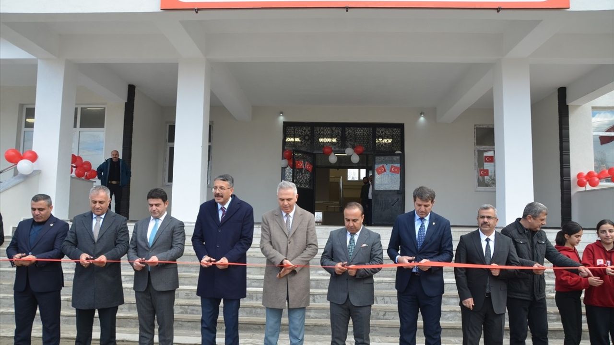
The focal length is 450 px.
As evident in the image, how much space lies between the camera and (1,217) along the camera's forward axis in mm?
4113

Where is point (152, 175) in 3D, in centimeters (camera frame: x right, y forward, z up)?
(-395, 1162, -8)

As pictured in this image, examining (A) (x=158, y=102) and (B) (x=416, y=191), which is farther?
(A) (x=158, y=102)

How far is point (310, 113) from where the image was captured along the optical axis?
11.8 meters

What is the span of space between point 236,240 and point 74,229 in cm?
132

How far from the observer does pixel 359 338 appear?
3414 millimetres

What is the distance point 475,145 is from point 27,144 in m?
11.1

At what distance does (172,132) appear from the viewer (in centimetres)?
1215

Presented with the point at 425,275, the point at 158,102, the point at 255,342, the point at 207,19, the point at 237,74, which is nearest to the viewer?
the point at 425,275

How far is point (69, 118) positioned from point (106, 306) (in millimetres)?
5275

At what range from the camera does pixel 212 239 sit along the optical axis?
12.1 feet

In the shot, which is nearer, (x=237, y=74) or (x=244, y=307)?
(x=244, y=307)

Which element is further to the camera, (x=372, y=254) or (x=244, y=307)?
(x=244, y=307)

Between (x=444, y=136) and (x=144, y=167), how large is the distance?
7.61 metres

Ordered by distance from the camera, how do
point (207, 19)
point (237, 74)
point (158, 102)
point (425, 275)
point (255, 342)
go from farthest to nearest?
point (158, 102) > point (237, 74) > point (207, 19) > point (255, 342) > point (425, 275)

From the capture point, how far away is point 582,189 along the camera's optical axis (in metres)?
9.90

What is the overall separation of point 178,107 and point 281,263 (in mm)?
4601

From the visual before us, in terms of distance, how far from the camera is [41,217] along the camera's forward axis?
3740 mm

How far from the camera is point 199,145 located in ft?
23.8

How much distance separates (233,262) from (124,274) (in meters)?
2.41

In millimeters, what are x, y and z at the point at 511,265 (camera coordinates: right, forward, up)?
(1588, 3531, -722)

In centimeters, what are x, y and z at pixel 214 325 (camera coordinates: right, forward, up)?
(-73, 357, -121)

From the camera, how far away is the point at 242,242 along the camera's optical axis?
3678 mm
